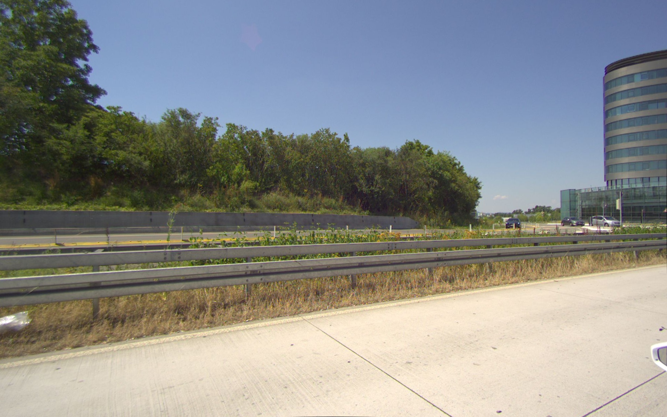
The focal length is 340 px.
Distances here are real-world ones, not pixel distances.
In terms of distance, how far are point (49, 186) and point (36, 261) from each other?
16516mm

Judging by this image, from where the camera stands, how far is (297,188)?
25792 millimetres

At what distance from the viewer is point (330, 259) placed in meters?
5.86

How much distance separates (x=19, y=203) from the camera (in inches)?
606

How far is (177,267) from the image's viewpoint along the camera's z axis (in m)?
5.92

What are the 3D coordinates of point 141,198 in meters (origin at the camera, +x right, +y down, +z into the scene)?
(-10.89, -0.66, 19.14)

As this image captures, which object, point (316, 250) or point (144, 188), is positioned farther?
point (144, 188)

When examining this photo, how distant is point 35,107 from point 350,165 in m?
20.9

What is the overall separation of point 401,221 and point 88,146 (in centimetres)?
2402

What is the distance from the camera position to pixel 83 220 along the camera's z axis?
54.0 ft

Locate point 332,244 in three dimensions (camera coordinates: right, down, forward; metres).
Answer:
(-0.05, 0.57, 6.19)

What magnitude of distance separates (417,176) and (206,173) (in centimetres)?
2102

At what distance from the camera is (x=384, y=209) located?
32.2m

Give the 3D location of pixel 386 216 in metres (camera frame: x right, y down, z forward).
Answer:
(4.44, 0.48, 30.12)

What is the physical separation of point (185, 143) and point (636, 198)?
98389 mm

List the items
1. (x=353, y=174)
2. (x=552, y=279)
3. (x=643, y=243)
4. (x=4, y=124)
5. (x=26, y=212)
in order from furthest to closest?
(x=353, y=174), (x=4, y=124), (x=26, y=212), (x=643, y=243), (x=552, y=279)

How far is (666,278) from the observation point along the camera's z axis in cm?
812

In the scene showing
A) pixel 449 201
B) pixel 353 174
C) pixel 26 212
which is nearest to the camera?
pixel 26 212

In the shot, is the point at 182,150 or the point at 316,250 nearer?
the point at 316,250

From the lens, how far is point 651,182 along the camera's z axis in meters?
76.4

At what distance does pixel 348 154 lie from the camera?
1219 inches

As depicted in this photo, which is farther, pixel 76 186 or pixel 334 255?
pixel 76 186

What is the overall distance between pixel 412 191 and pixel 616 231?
24.8 m
